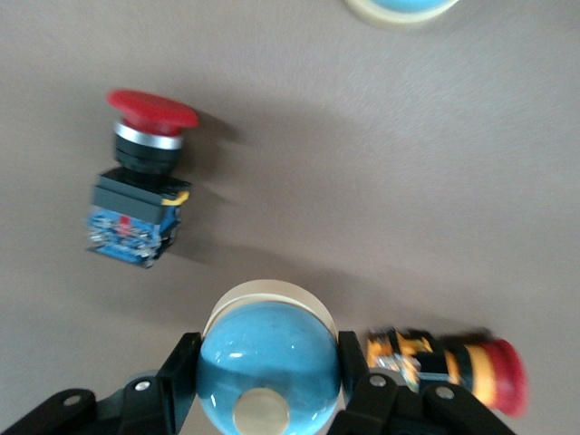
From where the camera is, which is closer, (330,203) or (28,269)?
(330,203)

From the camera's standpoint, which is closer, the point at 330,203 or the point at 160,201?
the point at 160,201

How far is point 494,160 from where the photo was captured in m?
0.175

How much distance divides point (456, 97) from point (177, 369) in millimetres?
169

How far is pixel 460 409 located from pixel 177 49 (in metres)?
0.183

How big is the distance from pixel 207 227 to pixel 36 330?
5.28 inches

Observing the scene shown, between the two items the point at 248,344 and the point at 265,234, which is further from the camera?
the point at 265,234

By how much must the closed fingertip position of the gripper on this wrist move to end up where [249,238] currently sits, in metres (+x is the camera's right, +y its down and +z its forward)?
(-0.013, -0.049, 0.030)

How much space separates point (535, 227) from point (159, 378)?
0.192m

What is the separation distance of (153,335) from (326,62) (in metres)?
0.185

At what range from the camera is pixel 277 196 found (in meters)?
0.186

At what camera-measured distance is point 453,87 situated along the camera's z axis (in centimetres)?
16.6

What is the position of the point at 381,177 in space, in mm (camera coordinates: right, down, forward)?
(46, -21, 180)

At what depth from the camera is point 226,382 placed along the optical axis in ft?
0.414

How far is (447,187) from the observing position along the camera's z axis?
0.590ft

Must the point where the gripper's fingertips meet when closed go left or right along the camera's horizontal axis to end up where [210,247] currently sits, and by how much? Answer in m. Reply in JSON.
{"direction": "left", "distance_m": 0.035}

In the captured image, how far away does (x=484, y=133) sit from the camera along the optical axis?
0.171 meters

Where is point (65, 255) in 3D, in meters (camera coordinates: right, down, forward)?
(-0.132, 0.021, 0.202)

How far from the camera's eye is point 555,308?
0.197 metres

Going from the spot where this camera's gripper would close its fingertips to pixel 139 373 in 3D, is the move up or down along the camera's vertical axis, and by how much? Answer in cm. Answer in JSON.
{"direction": "down", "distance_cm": 4.0}

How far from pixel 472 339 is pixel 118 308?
21.2 cm

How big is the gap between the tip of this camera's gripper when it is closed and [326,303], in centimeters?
5.1

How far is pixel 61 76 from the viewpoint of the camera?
0.173 metres

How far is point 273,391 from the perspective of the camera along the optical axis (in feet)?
0.402

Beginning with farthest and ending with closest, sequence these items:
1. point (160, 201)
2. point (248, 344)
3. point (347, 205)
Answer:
point (347, 205), point (160, 201), point (248, 344)

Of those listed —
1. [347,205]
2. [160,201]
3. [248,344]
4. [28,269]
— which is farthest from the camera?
[28,269]

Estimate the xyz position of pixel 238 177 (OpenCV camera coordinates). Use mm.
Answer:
(-28, -22, 184)
